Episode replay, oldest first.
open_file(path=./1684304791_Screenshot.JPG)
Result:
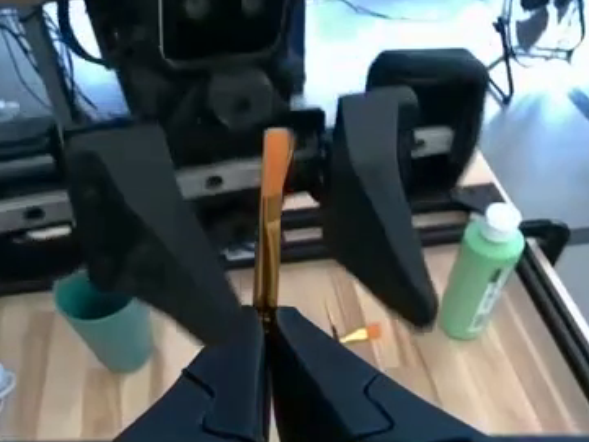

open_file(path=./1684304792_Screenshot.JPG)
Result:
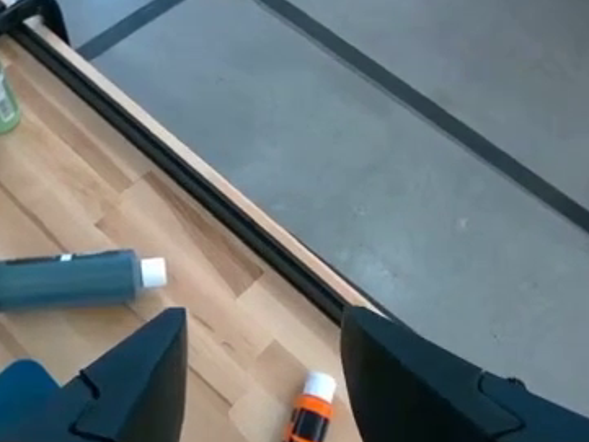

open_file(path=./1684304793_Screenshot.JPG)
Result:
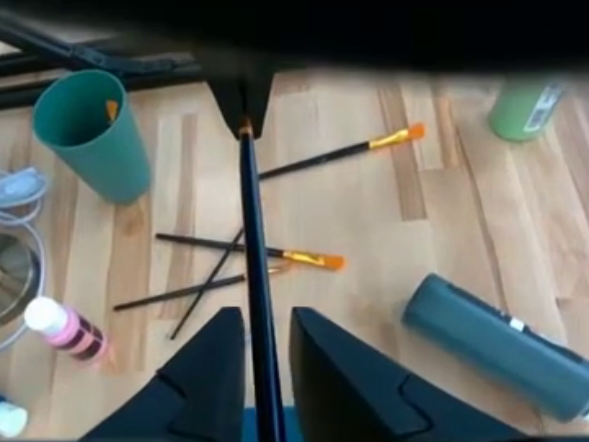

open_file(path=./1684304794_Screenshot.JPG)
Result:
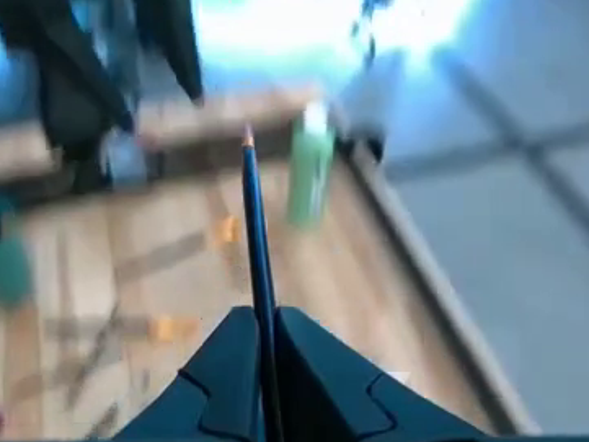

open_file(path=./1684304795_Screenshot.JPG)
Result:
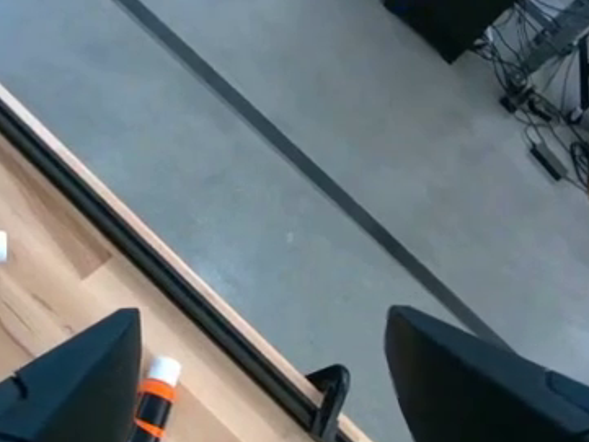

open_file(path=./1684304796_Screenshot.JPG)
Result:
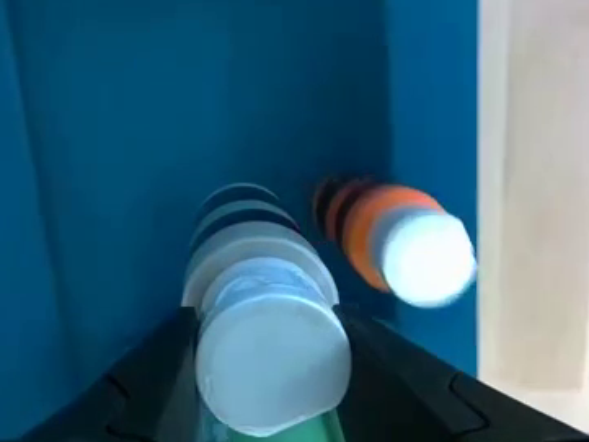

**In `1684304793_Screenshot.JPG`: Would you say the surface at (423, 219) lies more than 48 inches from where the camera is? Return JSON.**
{"estimate": false}

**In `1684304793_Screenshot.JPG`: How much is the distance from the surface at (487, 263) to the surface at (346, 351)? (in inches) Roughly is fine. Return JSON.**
{"estimate_in": 17}

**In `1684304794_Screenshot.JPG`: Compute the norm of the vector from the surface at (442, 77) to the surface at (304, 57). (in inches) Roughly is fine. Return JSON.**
{"estimate_in": 25}

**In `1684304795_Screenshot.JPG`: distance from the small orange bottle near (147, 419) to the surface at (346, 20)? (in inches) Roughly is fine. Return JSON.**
{"estimate_in": 93}

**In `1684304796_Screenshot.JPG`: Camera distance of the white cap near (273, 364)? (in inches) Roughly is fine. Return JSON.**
{"estimate_in": 3}

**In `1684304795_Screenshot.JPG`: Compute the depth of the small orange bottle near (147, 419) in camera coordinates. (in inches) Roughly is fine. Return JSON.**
{"estimate_in": 17}

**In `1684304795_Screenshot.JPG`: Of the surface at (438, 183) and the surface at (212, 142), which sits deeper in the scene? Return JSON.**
{"estimate": "surface at (438, 183)"}

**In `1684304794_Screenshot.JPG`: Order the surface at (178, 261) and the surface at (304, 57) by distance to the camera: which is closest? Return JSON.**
{"estimate": "surface at (178, 261)"}

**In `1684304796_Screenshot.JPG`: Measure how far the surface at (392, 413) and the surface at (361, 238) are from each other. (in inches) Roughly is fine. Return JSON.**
{"estimate_in": 4}

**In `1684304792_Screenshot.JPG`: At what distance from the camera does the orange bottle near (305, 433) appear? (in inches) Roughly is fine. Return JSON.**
{"estimate_in": 18}

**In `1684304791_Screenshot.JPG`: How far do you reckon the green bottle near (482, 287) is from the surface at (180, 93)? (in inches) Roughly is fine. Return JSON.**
{"estimate_in": 16}

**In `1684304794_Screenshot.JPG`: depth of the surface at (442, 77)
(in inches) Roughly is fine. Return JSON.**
{"estimate_in": 99}

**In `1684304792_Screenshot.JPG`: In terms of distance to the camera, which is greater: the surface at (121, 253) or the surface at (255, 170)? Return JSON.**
{"estimate": "surface at (255, 170)"}

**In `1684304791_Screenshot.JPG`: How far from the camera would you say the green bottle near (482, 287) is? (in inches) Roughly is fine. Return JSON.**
{"estimate_in": 20}

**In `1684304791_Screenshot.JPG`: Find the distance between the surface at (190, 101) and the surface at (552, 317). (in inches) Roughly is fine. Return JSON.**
{"estimate_in": 21}

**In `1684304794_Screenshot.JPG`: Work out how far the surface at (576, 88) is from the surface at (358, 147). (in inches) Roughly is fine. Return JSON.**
{"estimate_in": 82}

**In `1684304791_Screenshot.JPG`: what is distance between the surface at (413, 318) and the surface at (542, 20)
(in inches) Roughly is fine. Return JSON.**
{"estimate_in": 103}

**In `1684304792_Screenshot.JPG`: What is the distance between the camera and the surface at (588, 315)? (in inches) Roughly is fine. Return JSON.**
{"estimate_in": 63}

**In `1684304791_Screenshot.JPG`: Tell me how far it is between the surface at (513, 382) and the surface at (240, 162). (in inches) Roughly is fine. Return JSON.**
{"estimate_in": 18}

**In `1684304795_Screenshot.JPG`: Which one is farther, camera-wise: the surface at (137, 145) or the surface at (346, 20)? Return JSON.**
{"estimate": "surface at (346, 20)"}

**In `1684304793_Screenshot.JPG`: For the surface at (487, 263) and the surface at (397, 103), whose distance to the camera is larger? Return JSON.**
{"estimate": "surface at (397, 103)"}

